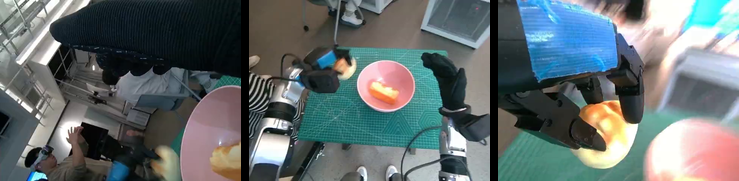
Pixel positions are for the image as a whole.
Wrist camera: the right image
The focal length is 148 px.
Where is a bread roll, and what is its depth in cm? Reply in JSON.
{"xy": [606, 139], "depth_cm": 12.7}
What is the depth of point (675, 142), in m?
0.236
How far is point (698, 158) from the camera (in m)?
0.248
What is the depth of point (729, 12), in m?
0.867
